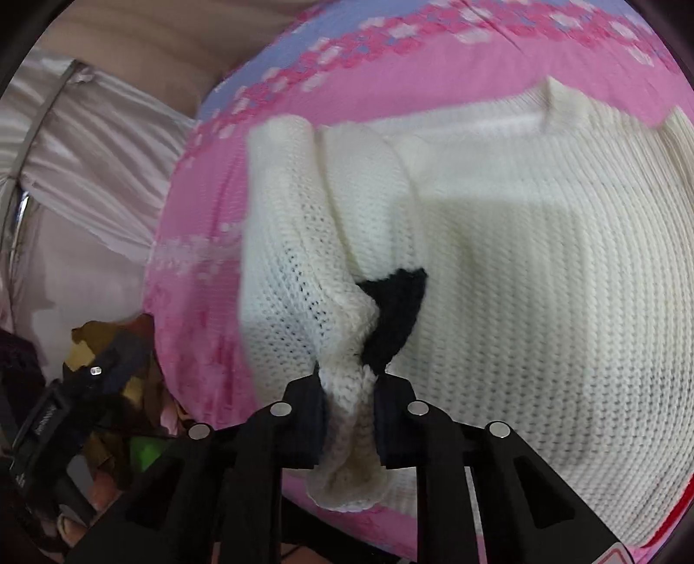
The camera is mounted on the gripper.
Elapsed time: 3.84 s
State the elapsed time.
The elapsed time is 3.84 s.

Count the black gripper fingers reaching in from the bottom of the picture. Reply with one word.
Two

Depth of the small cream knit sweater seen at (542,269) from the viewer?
112 mm

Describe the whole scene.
A black two-fingered gripper is pinching part of a cream knit garment that has a dark patch near the grip. The garment lies on a pink surface with a patterned border and a blue area beyond it. Pale fabric and some cluttered items are visible off to the left.

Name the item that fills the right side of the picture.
Cream knit garment

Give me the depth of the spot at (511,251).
121 mm

